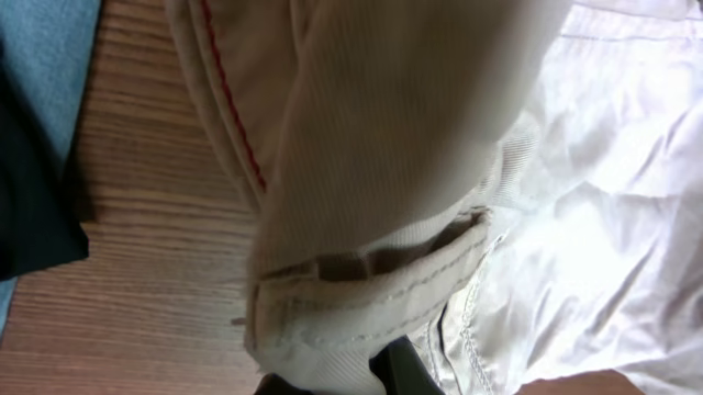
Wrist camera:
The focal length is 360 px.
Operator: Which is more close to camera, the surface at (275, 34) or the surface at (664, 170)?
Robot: the surface at (275, 34)
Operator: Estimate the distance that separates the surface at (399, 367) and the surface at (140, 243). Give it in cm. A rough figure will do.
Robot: 20cm
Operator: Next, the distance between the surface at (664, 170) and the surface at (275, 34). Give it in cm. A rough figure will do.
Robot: 26cm
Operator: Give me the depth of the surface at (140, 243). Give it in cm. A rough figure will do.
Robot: 21cm
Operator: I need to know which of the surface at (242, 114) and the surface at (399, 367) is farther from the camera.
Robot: the surface at (242, 114)
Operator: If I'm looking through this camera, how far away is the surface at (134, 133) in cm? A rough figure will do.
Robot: 19cm
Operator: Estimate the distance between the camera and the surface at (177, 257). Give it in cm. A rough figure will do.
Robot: 21cm
